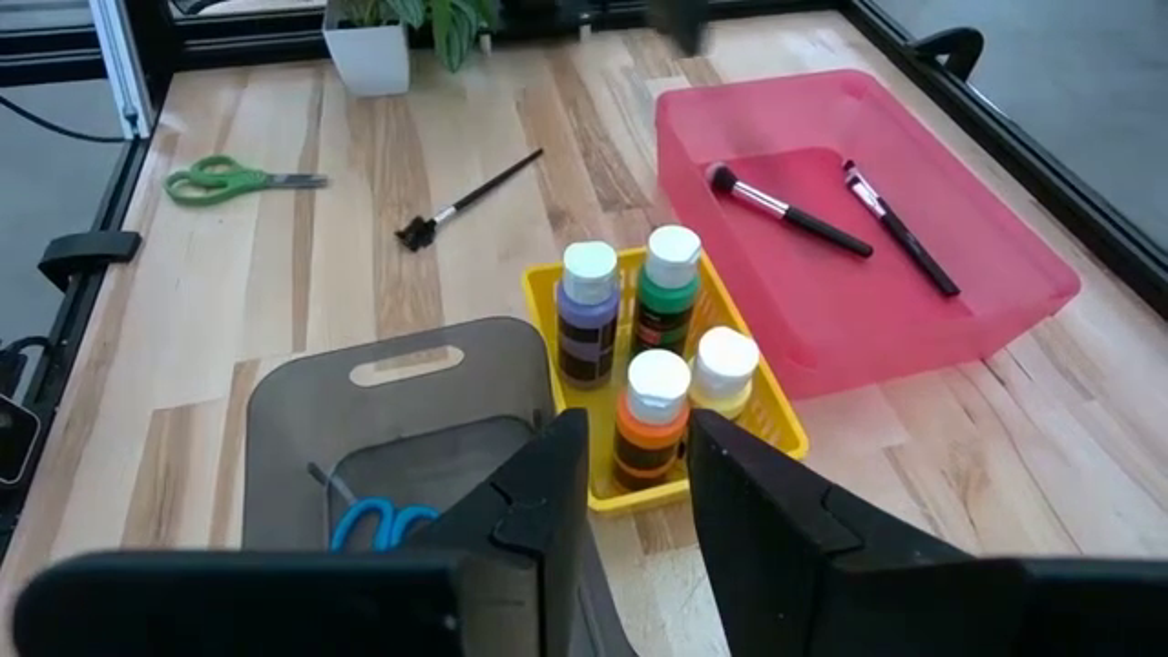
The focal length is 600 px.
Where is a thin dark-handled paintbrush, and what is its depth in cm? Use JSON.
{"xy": [415, 236], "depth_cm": 44.3}
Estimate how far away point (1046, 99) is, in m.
2.263
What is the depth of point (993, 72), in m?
2.379
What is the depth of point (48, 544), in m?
0.306
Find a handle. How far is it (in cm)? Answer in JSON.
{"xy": [816, 227], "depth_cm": 45.0}
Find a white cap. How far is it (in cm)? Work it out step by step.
Location: (659, 371)
Edge pixels: (659, 349), (659, 424)
Span in pixels = 424 - 349 = 75 px
Real span ≈ 3.3 cm
Depth = focal length × real span / span in pixels = 600 × 3.3 / 75 = 26.4 cm
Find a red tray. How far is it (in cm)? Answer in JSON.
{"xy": [853, 322], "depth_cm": 40.9}
